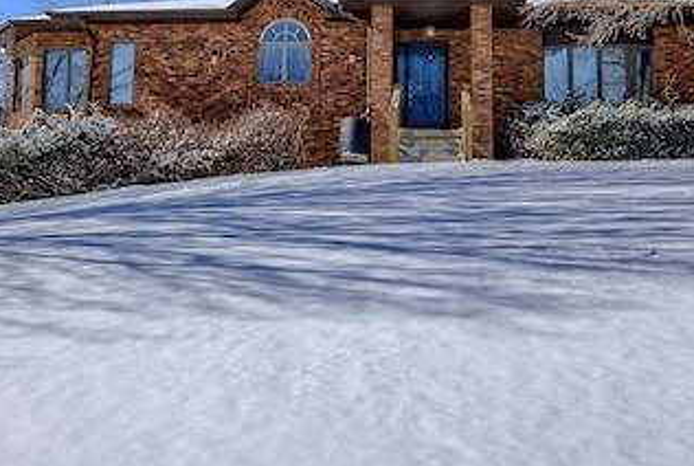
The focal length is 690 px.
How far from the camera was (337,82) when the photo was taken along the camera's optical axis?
15.1 m

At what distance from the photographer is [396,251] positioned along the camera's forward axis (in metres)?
4.05

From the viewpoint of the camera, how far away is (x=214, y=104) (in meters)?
15.5

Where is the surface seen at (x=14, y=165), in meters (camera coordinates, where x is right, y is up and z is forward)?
(-5.27, 1.08, 10.86)

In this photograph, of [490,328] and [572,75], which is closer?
[490,328]

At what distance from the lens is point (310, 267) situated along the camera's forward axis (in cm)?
379

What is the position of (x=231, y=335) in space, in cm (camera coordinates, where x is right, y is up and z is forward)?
(-47, -40, 286)

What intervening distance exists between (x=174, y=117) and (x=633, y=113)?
9.24 metres

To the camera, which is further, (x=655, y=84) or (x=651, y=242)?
(x=655, y=84)

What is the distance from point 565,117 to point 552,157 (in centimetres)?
123

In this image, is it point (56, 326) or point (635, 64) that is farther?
point (635, 64)

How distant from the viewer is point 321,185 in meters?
7.77

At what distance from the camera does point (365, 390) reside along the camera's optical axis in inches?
90.9

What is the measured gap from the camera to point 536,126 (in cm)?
1378

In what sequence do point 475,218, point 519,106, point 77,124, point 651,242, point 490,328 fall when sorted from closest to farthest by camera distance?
point 490,328 < point 651,242 < point 475,218 < point 77,124 < point 519,106

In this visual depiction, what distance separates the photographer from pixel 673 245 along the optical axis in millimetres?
3967

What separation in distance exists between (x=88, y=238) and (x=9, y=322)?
5.88ft

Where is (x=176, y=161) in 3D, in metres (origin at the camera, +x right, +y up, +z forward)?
(-2.78, 1.19, 11.18)

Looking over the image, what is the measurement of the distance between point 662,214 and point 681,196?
1.05m

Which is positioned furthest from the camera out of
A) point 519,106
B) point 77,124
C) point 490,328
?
point 519,106

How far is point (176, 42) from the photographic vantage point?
51.5 feet

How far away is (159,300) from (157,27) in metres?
13.9

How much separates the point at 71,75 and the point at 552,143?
11.7 metres
